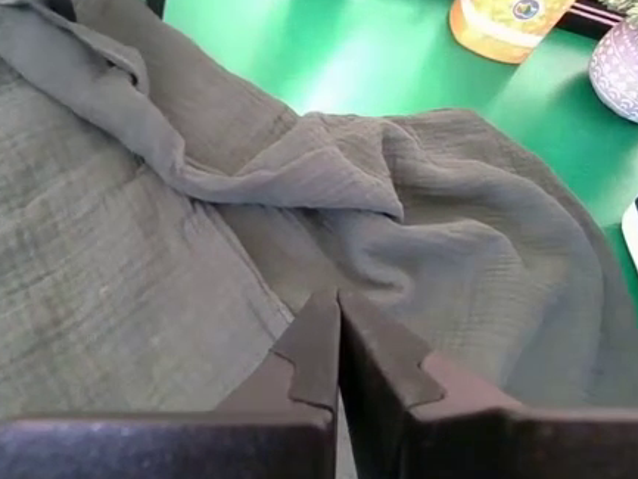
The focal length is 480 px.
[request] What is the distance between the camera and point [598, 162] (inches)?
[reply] 16in
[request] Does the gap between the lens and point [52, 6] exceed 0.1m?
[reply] Yes
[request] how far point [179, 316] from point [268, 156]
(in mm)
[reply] 97mm
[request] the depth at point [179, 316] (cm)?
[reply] 23cm
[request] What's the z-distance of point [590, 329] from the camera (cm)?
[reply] 29cm
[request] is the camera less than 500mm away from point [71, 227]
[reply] Yes
